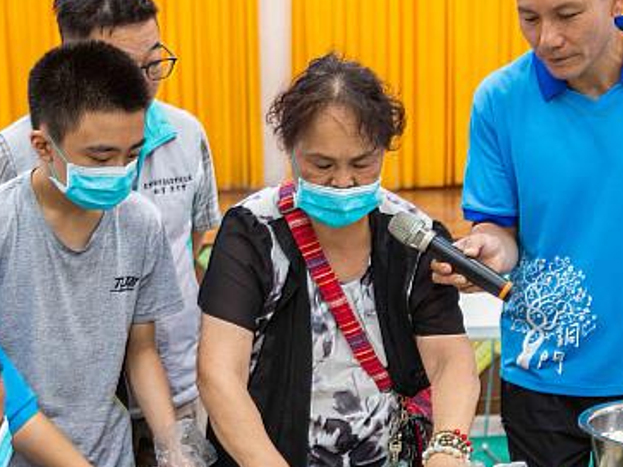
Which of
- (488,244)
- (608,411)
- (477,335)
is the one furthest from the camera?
(477,335)

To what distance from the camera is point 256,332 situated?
1.85 metres

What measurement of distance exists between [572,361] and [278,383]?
0.60 metres

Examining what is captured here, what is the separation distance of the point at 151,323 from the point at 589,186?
870 millimetres

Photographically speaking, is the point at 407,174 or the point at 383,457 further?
the point at 407,174

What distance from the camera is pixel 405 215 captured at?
1.84 metres

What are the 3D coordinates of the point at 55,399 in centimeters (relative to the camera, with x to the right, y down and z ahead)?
(-46, 30, 199)

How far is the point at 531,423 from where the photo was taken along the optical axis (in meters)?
2.15

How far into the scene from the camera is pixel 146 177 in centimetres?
266

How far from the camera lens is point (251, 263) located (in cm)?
182

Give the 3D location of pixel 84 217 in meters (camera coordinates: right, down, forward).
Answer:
(-0.41, -0.03, 2.03)

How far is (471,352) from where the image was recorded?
6.19 ft

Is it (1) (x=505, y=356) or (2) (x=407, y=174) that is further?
(2) (x=407, y=174)

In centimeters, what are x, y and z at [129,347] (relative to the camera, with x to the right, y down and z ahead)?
(-35, 22, 214)

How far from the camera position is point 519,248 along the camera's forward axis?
7.26 ft

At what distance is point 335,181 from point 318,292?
0.19 metres

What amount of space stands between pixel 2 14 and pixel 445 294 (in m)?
5.88

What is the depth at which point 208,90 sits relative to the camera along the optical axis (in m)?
7.45

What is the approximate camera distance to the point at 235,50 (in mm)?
7465

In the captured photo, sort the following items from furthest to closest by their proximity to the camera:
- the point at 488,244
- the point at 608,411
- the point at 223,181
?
the point at 223,181 > the point at 488,244 > the point at 608,411

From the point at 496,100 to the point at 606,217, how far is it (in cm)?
32

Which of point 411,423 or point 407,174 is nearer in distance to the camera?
point 411,423

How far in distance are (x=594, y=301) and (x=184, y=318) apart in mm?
950
